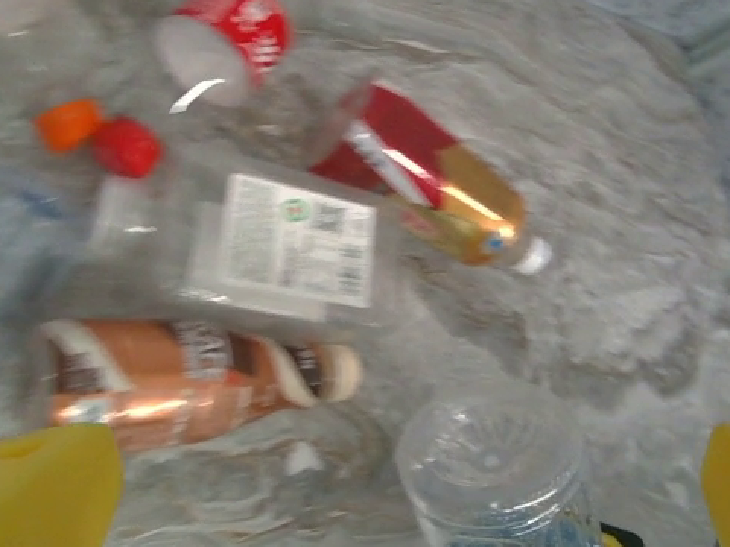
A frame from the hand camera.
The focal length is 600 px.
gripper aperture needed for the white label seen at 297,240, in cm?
About 6 cm
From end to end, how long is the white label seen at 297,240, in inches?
About 3 in
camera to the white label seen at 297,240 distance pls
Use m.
About 0.32 m
